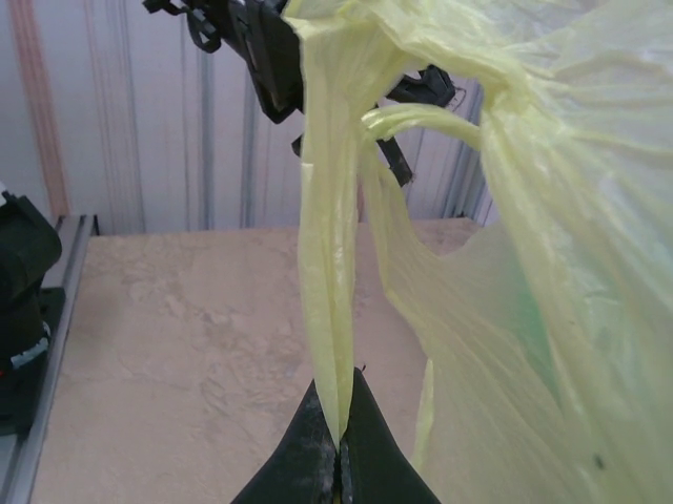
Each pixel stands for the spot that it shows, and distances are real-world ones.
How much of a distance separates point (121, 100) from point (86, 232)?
0.20 meters

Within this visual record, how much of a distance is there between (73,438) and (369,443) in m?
0.37

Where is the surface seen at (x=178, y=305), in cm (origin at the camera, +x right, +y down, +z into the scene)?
(-18.9, 6.8, 50.2)

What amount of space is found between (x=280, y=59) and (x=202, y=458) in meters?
0.31

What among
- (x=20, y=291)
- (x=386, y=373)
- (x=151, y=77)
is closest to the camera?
(x=20, y=291)

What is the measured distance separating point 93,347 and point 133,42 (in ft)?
1.39

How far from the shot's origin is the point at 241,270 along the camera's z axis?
1.921 feet

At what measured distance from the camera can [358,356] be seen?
0.47 metres

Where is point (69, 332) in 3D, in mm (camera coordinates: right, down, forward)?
(-282, 89, 438)

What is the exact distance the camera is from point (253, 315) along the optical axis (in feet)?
1.65

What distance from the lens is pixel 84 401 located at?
0.37 m

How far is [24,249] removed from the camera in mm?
342

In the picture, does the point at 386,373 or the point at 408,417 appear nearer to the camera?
the point at 408,417

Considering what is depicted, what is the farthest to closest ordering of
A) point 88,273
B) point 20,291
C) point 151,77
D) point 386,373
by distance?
point 151,77, point 88,273, point 386,373, point 20,291

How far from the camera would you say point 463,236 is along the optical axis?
0.80 meters

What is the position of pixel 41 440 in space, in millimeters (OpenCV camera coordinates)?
(-236, 155, 332)

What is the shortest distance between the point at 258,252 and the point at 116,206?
10.17 inches

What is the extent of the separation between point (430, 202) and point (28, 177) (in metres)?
0.73

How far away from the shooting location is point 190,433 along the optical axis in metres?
0.35

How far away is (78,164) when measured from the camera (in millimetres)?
629

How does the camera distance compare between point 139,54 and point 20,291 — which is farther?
point 139,54

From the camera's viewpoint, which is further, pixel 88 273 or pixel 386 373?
pixel 88 273

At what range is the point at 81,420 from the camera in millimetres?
351
